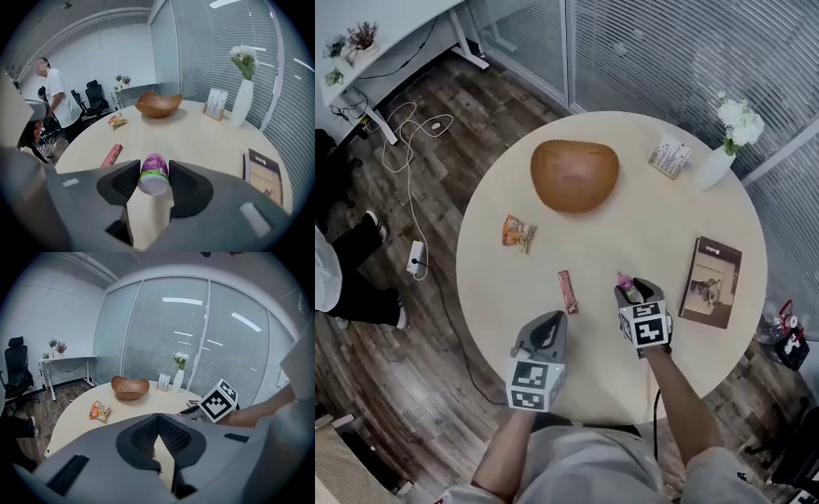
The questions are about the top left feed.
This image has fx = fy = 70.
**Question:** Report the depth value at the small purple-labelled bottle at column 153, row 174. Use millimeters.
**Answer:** It's 84mm away.

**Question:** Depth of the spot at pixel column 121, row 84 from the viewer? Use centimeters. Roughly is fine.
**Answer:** I'd estimate 147cm.

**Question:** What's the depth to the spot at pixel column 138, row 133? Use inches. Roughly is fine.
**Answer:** The depth is 11in.

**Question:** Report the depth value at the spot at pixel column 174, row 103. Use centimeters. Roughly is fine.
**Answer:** 39cm from the camera.

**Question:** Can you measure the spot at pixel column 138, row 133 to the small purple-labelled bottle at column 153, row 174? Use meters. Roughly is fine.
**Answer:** ~0.21m

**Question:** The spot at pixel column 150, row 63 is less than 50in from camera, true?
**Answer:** No

